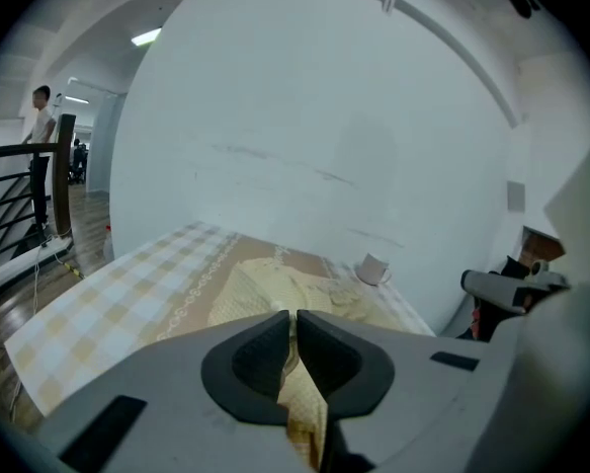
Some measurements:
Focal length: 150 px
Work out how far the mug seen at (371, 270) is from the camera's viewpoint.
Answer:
Approximately 46.8cm.
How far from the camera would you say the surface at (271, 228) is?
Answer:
Approximately 53.6cm.
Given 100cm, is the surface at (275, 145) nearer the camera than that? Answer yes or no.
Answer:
Yes.
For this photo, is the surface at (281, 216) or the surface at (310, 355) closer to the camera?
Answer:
The surface at (310, 355).
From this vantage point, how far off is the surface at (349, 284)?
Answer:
Approximately 44.9cm.
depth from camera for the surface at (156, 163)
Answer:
Approximately 43.5cm.
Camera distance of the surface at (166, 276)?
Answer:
Approximately 23.7cm.
